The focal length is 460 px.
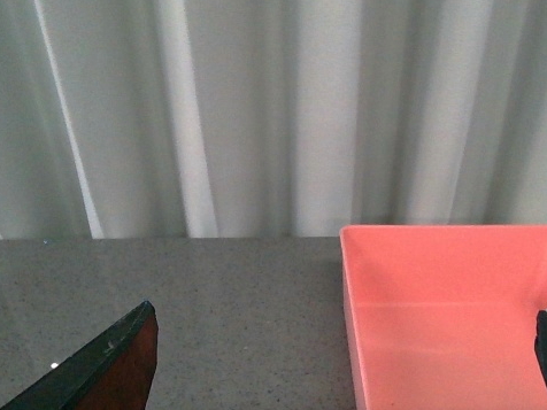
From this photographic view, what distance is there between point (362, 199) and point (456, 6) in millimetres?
282

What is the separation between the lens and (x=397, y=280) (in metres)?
0.523

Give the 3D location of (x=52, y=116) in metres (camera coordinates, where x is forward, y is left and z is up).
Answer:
(0.637, 0.298, 0.119)

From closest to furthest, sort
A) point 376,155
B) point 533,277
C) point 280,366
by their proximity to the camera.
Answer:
point 280,366 → point 533,277 → point 376,155

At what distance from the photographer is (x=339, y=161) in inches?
24.58

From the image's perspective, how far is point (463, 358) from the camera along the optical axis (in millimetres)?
454

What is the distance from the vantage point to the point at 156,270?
2.016 feet

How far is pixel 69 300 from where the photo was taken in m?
0.565

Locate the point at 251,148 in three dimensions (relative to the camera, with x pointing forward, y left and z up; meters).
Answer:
(0.636, 0.030, 0.077)

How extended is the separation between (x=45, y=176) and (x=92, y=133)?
0.138 metres

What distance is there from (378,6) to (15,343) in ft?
1.838

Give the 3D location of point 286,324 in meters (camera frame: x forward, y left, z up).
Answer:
(0.512, -0.015, -0.135)

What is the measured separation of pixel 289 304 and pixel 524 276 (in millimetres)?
277

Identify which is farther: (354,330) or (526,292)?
(526,292)

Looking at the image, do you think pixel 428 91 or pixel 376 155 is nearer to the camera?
pixel 428 91

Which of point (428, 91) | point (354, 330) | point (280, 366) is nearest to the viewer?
point (354, 330)

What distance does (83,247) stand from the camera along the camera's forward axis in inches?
26.38

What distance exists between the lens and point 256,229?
70.5cm

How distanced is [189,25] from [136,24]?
9.4 cm

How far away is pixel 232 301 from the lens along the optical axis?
551mm

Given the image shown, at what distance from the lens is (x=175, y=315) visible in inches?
20.98

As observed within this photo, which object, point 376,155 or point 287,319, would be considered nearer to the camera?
point 287,319

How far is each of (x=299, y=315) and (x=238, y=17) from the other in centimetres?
35.7
